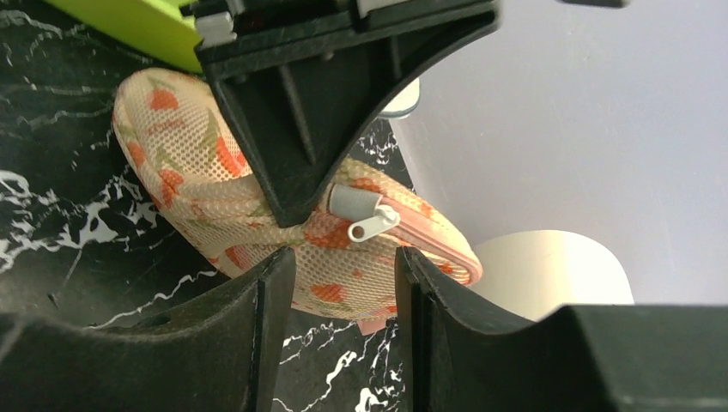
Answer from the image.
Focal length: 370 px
Could you estimate how far point (533,137) is from the camera (centimetres)? Use a full sentence.

Point (533,137) has a depth from the camera of 53.7 cm.

Say the depth of point (501,85). Answer in centimetres. Use a full sentence.

The distance between the lens and point (501,85) is 54.3 cm.

Point (270,203) or point (653,171): which one is nearer the camera? Use a full sentence.

In this photo, of point (270,203) and point (653,171), the one closer to the camera is point (270,203).

How far do you reckon point (438,363) is from point (533,137) (centimetres)? Use a full sentence.

As the crow flies, point (438,363) to point (533,137) is 53.0 cm.

How far from the camera would you say point (216,249) is (centimetres)? Use a full sentence.

From where the picture was taken, point (216,249) is about 21.8 cm away.

How far is point (195,63) from where the picture was taken (centimetres)? Use a full sentence.

The z-distance from the camera to point (195,63) is 30.7 cm.

Tell me how far into the scene point (438,363) sits, measured from the camera. Answer in centimetres. Use a full sentence.

Point (438,363) appears at a camera distance of 7.8 cm.

Taking depth into account, what's the distance between point (195,63) and point (216,249) (centimetres)? Use a full sentence.

The actual distance between point (195,63) and point (216,249) is close to 17.8 cm.

